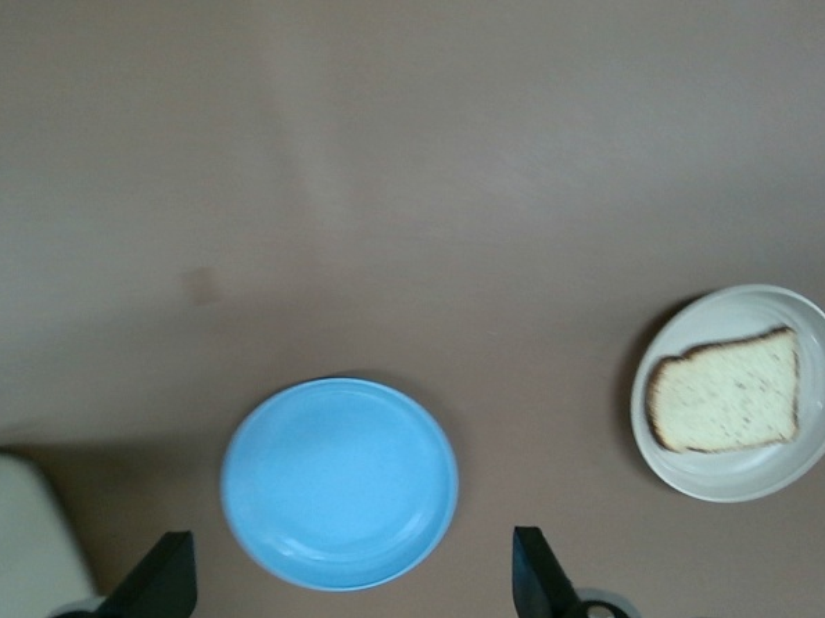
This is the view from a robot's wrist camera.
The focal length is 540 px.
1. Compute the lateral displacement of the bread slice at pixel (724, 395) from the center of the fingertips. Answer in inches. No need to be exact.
Right 12 inches
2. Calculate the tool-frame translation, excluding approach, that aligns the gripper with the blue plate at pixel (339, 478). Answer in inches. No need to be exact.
Left 1 inch, down 4 inches
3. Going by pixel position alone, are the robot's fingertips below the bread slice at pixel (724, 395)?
Yes
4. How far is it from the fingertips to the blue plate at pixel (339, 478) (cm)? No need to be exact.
32 centimetres
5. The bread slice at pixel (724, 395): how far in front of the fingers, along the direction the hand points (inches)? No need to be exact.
12 inches
